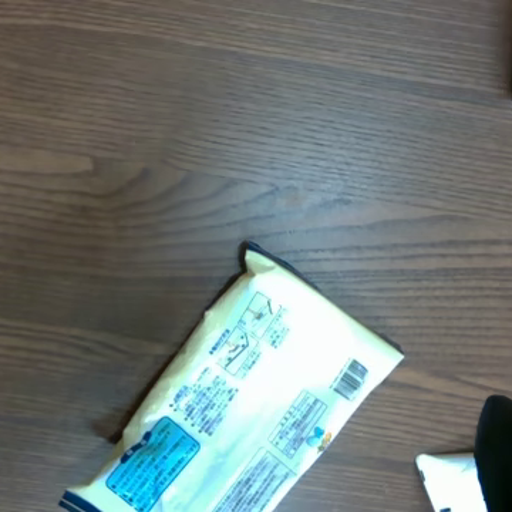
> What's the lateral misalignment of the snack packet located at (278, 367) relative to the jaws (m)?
right by 0.035 m
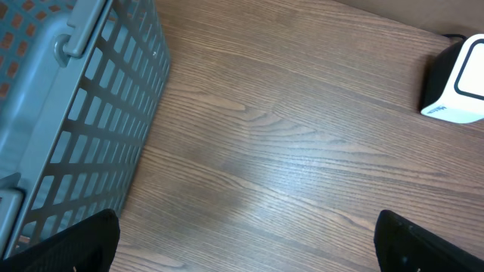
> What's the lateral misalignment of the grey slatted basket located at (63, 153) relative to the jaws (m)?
left by 0.143 m
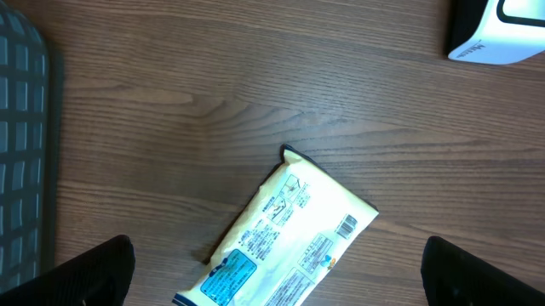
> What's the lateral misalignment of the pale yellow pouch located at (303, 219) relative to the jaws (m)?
right by 0.035 m
